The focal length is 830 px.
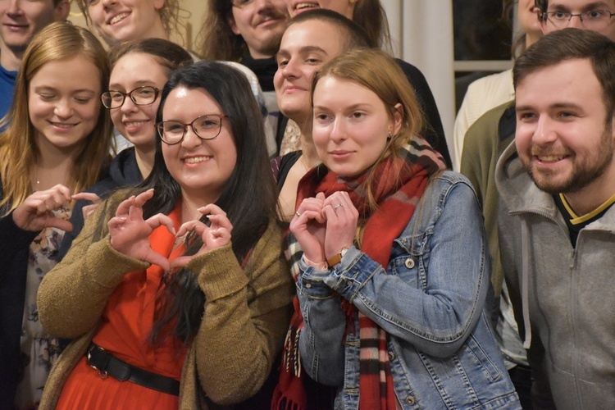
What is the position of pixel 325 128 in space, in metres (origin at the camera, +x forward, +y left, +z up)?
(2.17, -0.05, 0.20)

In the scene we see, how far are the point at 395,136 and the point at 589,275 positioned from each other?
0.60 metres

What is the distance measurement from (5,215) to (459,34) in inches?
101

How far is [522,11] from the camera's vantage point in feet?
9.62

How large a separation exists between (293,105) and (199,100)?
35 cm

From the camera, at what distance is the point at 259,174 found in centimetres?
233

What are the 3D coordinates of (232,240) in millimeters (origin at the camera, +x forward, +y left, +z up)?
(2244, 203, -96)

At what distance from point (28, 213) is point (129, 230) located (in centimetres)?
46

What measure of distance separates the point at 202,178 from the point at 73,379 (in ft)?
2.13

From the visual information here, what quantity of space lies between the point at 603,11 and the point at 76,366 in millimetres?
1851

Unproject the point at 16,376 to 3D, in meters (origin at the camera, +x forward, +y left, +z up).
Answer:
(2.54, 0.89, -0.53)

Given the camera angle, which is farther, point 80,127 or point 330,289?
point 80,127

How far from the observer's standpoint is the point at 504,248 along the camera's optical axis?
240 centimetres

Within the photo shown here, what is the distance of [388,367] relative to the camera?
2016mm

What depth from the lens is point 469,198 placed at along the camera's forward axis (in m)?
2.08

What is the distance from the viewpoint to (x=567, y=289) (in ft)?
7.00

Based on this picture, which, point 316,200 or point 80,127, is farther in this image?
point 80,127

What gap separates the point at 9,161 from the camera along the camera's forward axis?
2.75m

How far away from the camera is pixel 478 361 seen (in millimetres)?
2006

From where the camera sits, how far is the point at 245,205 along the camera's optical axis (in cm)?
229

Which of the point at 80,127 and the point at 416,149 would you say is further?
the point at 80,127
